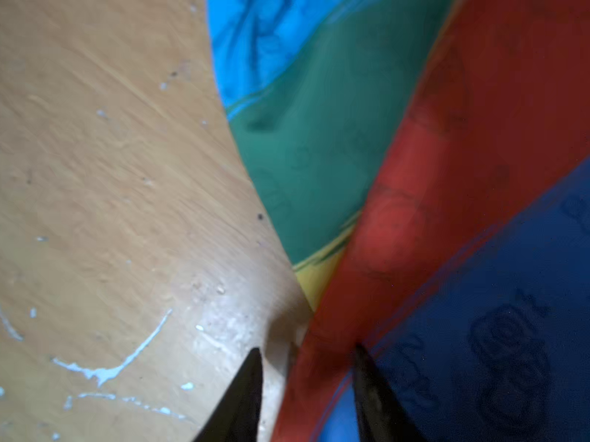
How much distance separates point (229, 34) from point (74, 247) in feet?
0.318

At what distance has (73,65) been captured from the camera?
91 millimetres

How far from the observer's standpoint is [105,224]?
9.7 centimetres

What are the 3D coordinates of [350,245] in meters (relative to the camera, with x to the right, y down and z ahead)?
(0.020, 0.008, 0.090)

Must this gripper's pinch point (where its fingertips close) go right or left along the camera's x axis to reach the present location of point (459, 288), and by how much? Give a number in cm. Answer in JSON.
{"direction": "right", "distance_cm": 5.7}

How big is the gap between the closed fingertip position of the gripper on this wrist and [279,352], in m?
0.008

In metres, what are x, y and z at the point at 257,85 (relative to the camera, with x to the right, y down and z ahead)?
(-0.013, -0.044, 0.087)

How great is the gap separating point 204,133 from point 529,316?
0.129 meters

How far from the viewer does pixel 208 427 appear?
6.6cm

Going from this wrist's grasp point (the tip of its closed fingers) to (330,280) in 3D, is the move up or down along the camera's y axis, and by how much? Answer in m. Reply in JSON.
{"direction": "up", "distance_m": 0.030}

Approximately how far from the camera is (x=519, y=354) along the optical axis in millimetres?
85

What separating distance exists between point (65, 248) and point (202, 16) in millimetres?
98

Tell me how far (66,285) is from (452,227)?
15.0cm

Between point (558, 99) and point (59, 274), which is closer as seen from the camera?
point (558, 99)

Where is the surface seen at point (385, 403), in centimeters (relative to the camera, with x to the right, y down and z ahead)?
(2.4, 4.6, 6.6)

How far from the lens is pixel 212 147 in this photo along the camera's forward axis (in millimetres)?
91

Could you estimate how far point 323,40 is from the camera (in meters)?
0.082

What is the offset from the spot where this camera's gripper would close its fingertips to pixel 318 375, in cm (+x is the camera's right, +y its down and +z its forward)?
(0.8, 0.5, 0.0)

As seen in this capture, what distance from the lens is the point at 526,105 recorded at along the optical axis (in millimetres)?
80

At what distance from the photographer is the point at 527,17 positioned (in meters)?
0.077

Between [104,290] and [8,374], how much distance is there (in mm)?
57

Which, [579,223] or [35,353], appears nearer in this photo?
[579,223]

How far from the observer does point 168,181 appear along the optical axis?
0.308ft

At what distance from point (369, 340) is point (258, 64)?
3.96 inches
